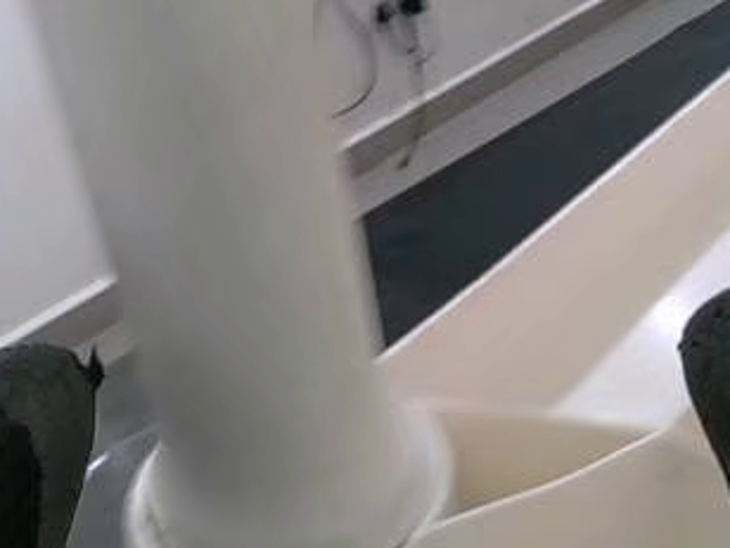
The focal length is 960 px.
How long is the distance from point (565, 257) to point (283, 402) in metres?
0.110

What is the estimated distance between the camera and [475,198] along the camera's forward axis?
299 mm

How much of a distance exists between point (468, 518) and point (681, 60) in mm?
251

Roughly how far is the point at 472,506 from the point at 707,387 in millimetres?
116

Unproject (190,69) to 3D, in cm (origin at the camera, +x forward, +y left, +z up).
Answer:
(13.9, 2.5, 3.0)

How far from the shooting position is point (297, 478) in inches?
6.64

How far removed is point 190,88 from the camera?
5.50 inches

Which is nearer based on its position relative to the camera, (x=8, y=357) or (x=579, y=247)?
(x=8, y=357)

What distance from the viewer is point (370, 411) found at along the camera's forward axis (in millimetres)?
172

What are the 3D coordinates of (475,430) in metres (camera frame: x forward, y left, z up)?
(0.210, -0.024, -0.034)

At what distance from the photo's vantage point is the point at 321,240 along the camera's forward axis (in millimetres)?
158

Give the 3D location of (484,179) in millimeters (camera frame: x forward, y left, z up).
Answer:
(309, -38, 30)

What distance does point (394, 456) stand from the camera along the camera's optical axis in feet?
0.580

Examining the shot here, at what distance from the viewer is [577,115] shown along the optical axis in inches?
13.43

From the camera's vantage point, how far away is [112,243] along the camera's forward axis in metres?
0.157

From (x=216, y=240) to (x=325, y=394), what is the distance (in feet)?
0.113

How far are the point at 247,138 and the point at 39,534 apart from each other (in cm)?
7.8

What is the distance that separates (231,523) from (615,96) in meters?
0.237

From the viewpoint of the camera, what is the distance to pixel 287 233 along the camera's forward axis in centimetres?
15.4
